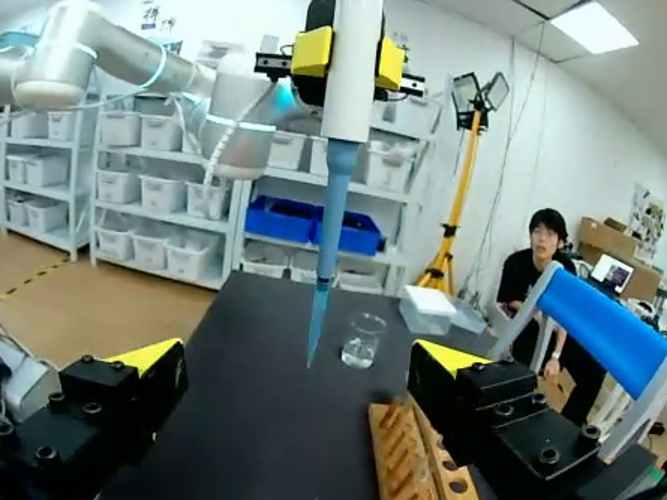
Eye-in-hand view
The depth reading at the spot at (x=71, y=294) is 154 cm.
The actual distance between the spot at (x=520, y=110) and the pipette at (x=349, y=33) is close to 301 cm.
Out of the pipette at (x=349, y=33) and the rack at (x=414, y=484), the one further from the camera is the rack.
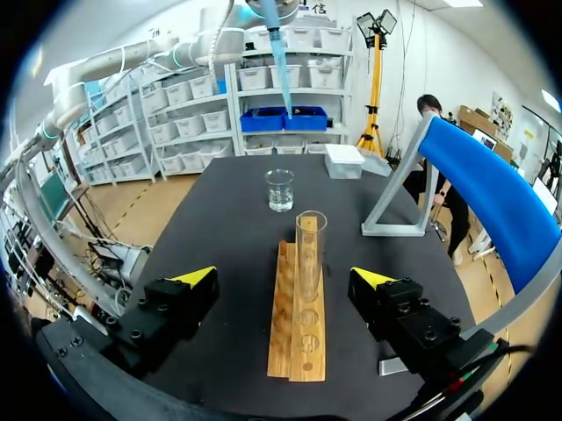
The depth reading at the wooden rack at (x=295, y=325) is 17 cm.
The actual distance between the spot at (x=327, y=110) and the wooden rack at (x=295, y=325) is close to 235 cm.
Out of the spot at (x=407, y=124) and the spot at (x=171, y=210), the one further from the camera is the spot at (x=407, y=124).
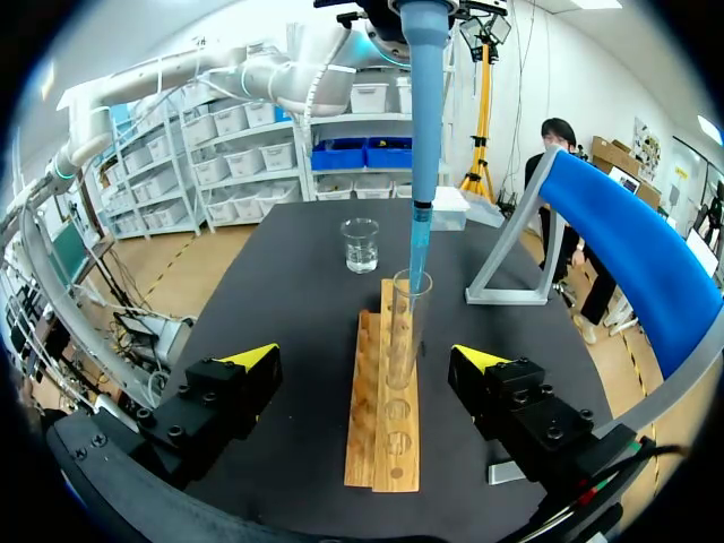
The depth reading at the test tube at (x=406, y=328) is 14 cm.
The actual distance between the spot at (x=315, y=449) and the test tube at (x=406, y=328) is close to 20 cm.
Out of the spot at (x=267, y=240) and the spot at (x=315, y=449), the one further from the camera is the spot at (x=267, y=240).
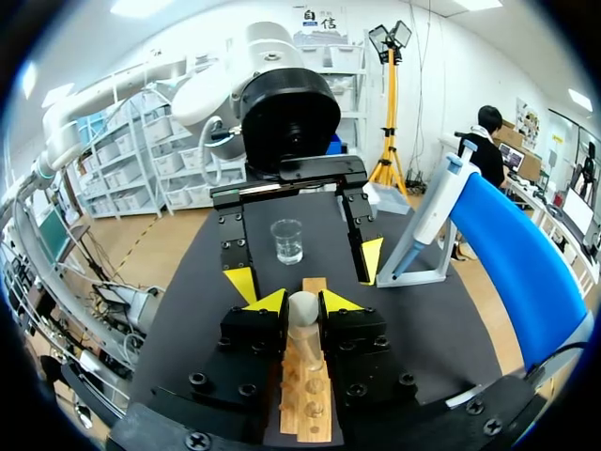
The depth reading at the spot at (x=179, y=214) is 214 cm.
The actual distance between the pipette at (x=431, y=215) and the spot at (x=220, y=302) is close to 40 cm.
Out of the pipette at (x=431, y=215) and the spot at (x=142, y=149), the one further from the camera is the spot at (x=142, y=149).
